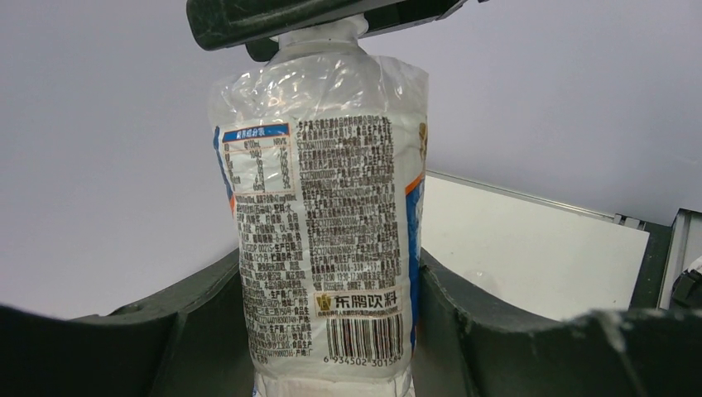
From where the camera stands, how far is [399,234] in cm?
8.9

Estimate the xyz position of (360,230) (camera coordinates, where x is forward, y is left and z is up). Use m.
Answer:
(0.086, -0.003, -0.007)

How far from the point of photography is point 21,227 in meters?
0.516

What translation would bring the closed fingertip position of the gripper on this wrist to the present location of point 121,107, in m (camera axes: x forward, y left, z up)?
(0.417, 0.359, 0.169)

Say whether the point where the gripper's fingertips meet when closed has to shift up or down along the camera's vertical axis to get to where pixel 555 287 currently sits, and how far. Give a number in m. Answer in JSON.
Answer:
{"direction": "down", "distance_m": 0.124}

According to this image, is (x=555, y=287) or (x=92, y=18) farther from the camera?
(x=555, y=287)

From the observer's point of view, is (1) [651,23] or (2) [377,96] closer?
(2) [377,96]

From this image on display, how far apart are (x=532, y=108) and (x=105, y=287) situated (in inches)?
35.08

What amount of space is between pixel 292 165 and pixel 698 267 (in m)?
0.515

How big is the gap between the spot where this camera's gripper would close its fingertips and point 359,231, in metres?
0.064

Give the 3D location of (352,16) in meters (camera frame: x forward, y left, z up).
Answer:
(0.100, -0.001, 0.052)

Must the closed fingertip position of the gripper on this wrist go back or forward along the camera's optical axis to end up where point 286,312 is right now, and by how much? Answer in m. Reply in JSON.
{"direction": "back", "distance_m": 0.059}

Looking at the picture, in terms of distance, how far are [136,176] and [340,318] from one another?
64.4cm

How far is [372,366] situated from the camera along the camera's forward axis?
9.1cm

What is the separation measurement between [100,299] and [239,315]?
0.684 m

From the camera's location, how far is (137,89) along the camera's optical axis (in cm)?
57.7

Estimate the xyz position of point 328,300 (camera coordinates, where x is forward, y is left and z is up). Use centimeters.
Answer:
(9.0, 0.5, -2.4)

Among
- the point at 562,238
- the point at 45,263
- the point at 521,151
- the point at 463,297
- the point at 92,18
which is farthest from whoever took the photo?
the point at 521,151

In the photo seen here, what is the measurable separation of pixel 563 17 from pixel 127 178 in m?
0.806

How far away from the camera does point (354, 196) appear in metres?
0.085

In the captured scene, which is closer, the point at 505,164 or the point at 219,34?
the point at 219,34

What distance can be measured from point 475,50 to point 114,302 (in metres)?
0.867

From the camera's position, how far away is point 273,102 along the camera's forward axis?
86 millimetres

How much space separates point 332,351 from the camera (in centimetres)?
9.1

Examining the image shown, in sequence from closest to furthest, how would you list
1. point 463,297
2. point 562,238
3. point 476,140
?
point 463,297
point 562,238
point 476,140

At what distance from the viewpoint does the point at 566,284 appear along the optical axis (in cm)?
59.3

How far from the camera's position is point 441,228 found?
75.4 cm
